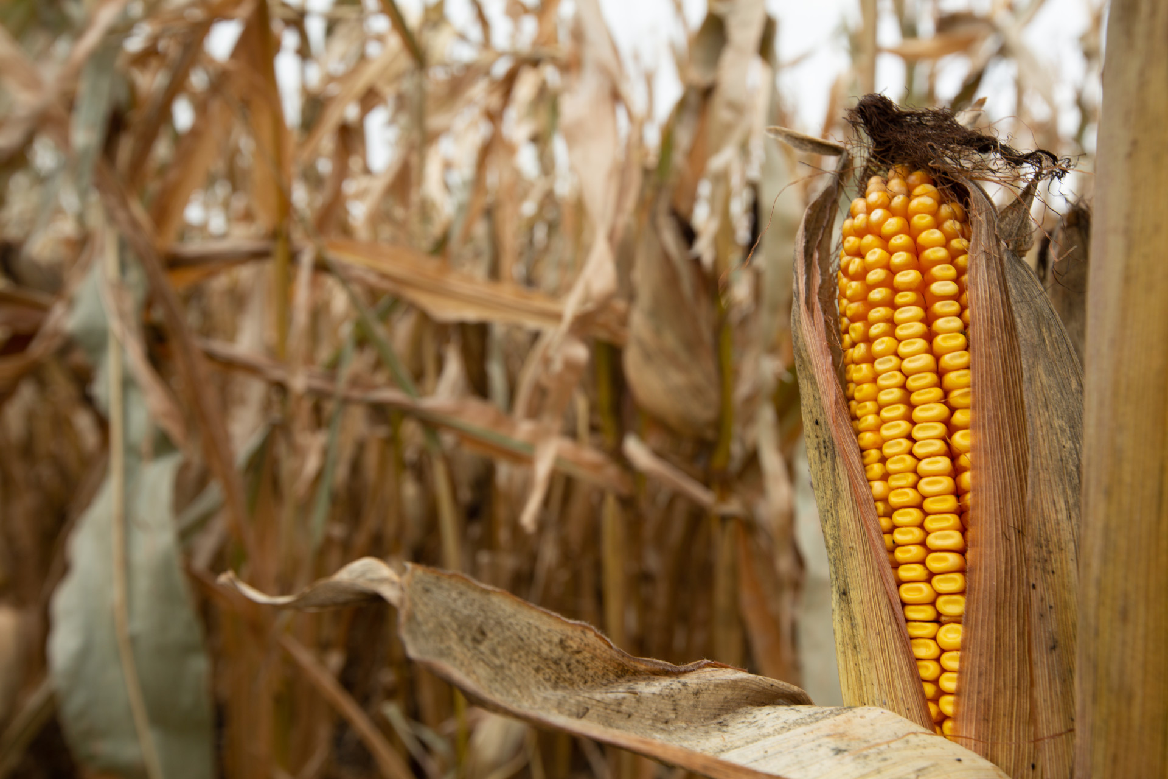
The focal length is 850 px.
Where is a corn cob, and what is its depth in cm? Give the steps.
Pixel: (912, 402)
Opposite edges: (893, 168), (945, 734)
Span in pixels = √((945 − 893)² + (734 − 168)²) = 568 px
Actual span ≈ 17.5 cm
Distance = focal length × actual span / span in pixels = 850 × 17.5 / 568 = 26.2 cm
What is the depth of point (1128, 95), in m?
0.195
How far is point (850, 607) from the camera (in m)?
0.262
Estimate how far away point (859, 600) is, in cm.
25.8
